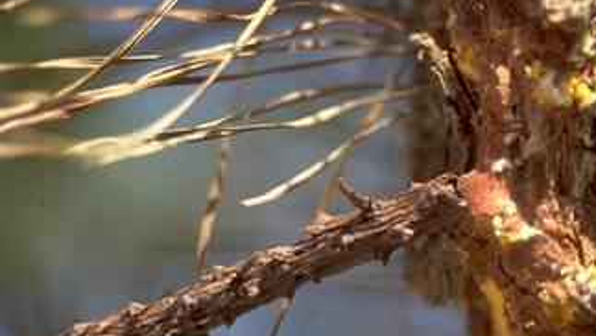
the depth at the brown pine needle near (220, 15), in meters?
0.186
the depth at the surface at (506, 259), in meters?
0.170
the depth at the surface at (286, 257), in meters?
0.169
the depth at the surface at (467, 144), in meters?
0.179
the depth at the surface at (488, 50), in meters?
0.176
